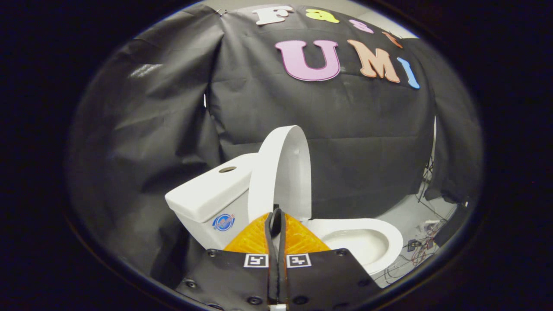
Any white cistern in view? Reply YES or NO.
YES

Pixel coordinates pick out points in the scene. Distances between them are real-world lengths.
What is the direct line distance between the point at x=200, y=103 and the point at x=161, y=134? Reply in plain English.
Going straight from the point at x=200, y=103 to the point at x=161, y=134 covers 9.8 inches.

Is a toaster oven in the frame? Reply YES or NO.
NO

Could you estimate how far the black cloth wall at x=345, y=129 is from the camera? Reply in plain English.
The distance between the camera and the black cloth wall at x=345, y=129 comes out to 23.8 inches.

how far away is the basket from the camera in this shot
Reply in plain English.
This photo doesn't show any basket.

